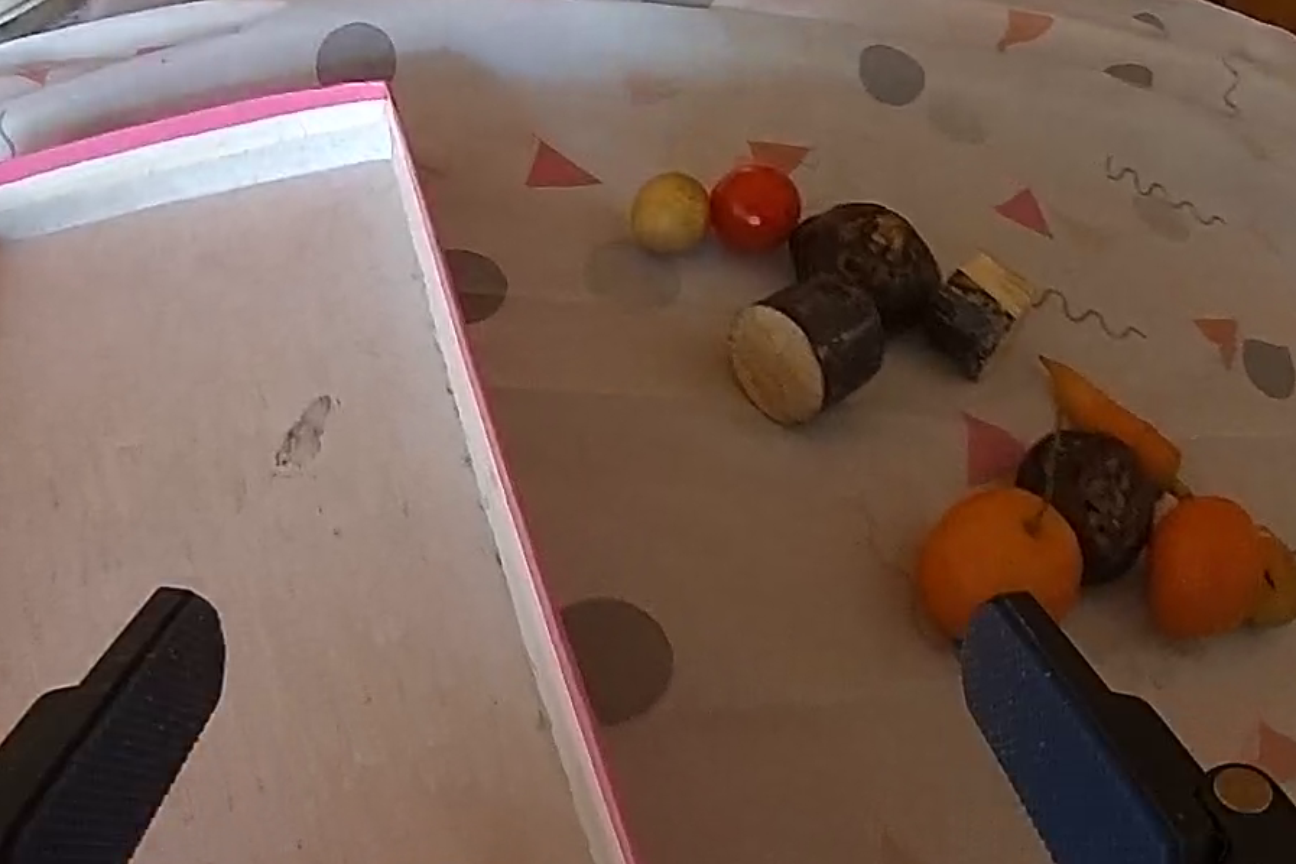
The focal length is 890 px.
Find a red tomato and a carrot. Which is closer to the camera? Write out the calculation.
Red tomato: at (754, 205), depth ≈ 27.2 cm
Carrot: at (1113, 422), depth ≈ 23.5 cm
Compare the depths: 23.5 < 27.2
Closer: carrot
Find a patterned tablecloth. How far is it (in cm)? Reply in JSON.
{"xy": [889, 51], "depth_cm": 35.7}
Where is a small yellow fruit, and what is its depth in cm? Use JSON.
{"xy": [668, 210], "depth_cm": 26.7}
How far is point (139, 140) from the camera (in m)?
0.259
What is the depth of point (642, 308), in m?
0.264
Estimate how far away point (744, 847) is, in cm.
16.4
